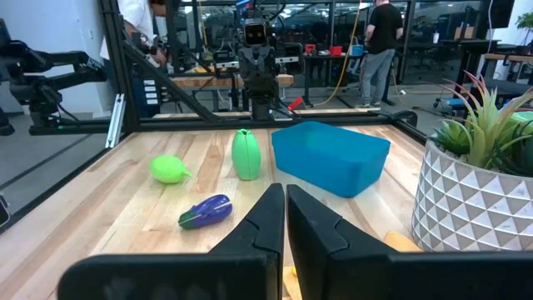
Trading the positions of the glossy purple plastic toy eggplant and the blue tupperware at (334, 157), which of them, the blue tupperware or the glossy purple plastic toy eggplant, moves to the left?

the blue tupperware

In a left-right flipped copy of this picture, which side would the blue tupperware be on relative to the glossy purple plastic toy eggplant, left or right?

left

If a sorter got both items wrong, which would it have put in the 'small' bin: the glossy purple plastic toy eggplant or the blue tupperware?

the blue tupperware

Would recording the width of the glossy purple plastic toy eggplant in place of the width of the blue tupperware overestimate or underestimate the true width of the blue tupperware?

underestimate

